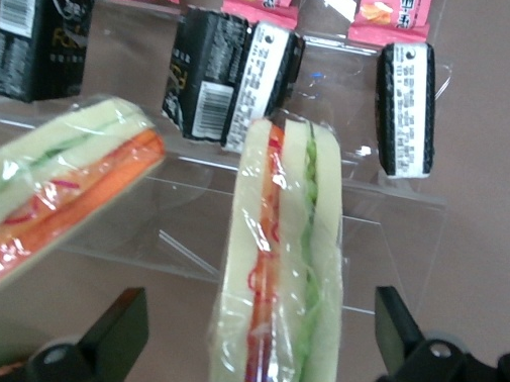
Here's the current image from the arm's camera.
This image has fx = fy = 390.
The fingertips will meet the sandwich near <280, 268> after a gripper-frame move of 0.6cm right, 0.5cm up and 1.0cm forward.
